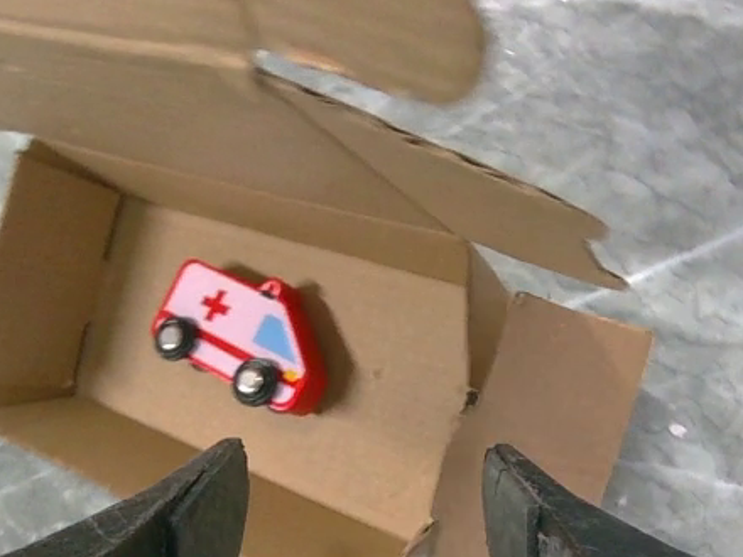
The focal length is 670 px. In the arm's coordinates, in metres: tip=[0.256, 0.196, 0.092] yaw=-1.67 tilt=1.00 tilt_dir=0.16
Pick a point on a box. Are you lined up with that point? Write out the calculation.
Box: pixel (365, 475)
Where the gripper would land, going straight down: (472, 439)
Error right in the image ≈ -0.039 m
Error up in the image ≈ -0.014 m
Image right, in the arm's axes = (cos(yaw), sin(yaw)) = (cos(-1.67), sin(-1.67)) = (-0.099, -0.995)
Image up, in the arm's axes = (-sin(yaw), cos(yaw)) = (0.995, -0.099)
Move = error right × image right + error up × image up = -0.039 × (-0.099, -0.995) + (-0.014) × (0.995, -0.099) = (-0.010, 0.040) m
Goal = tip + move = (0.256, 0.196) + (-0.010, 0.040) = (0.246, 0.236) m
Length of the move = √((-0.010)² + 0.040²) = 0.041 m
Lined up (within 0.02 m)? 0.041 ≥ 0.02, so no
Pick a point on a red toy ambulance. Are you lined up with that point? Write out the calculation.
Red toy ambulance: pixel (240, 331)
Where the gripper would land, going straight down: (472, 439)
Error right in the image ≈ -0.079 m
Error up in the image ≈ 0.037 m
Image right, in the arm's axes = (cos(yaw), sin(yaw)) = (cos(-1.67), sin(-1.67)) = (-0.099, -0.995)
Image up, in the arm's axes = (-sin(yaw), cos(yaw)) = (0.995, -0.099)
Move = error right × image right + error up × image up = -0.079 × (-0.099, -0.995) + 0.037 × (0.995, -0.099) = (0.045, 0.075) m
Goal = tip + move = (0.256, 0.196) + (0.045, 0.075) = (0.301, 0.271) m
Length of the move = √(0.045² + 0.075²) = 0.087 m
Lined up (within 0.02 m)? 0.087 ≥ 0.02, so no
